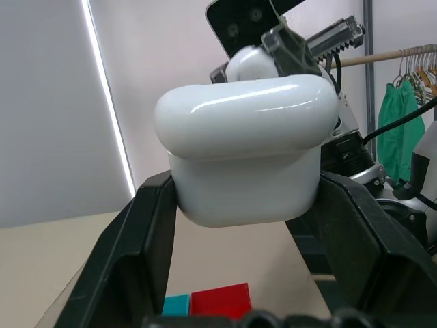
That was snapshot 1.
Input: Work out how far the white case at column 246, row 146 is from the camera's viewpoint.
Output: 7.4 centimetres.
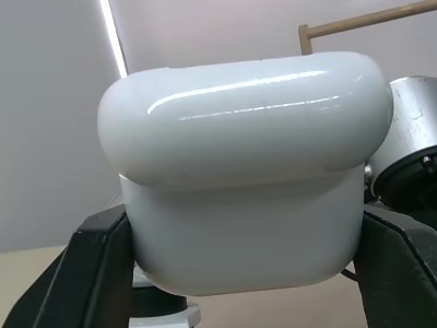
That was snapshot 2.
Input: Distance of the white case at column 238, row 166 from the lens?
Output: 7.4 centimetres.
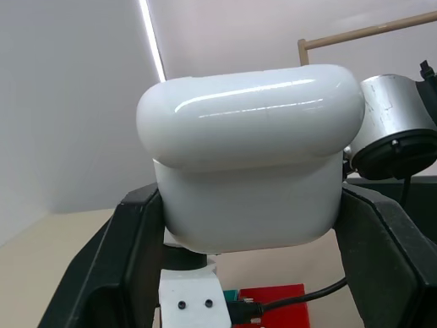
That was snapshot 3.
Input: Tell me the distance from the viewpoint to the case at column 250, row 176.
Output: 8.4 centimetres.
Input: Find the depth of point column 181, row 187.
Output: 8.5 centimetres.
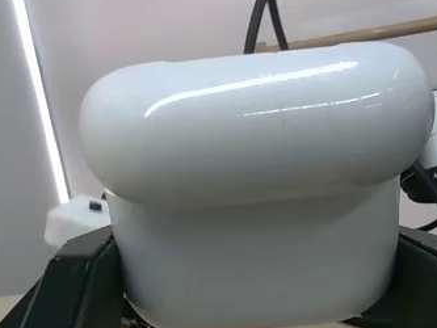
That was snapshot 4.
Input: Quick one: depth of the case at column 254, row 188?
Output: 7.6 centimetres.
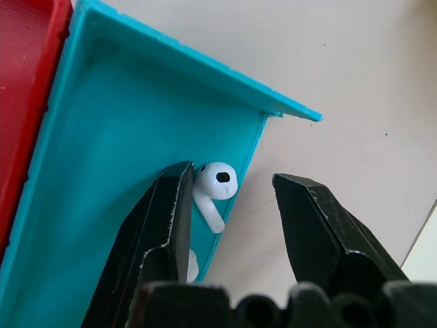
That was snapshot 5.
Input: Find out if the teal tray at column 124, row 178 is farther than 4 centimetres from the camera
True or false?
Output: True.
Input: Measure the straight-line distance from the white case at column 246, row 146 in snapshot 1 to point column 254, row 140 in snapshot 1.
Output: 0.3 centimetres.
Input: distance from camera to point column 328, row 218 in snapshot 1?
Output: 8.5 centimetres.
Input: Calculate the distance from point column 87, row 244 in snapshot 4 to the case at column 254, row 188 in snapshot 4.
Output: 3.2 centimetres.
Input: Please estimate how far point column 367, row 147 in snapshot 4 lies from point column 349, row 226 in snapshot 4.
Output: 1.7 centimetres.
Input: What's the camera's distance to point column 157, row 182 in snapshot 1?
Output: 8.8 centimetres.
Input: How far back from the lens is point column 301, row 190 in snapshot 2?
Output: 8.3 centimetres.
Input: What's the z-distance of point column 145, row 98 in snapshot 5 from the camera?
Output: 9.0 centimetres.
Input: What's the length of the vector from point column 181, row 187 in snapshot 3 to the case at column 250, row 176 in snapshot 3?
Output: 1.8 centimetres.
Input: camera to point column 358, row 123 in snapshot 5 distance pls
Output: 14.3 centimetres.
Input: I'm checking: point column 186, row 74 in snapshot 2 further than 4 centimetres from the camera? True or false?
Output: True.
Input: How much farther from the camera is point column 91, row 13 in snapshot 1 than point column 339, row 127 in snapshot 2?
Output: 91.4 centimetres.
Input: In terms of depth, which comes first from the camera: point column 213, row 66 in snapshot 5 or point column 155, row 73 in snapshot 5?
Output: Point column 213, row 66 in snapshot 5.
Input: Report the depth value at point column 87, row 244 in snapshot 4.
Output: 8.7 centimetres.
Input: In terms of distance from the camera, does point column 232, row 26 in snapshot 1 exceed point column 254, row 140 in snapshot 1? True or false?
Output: True.
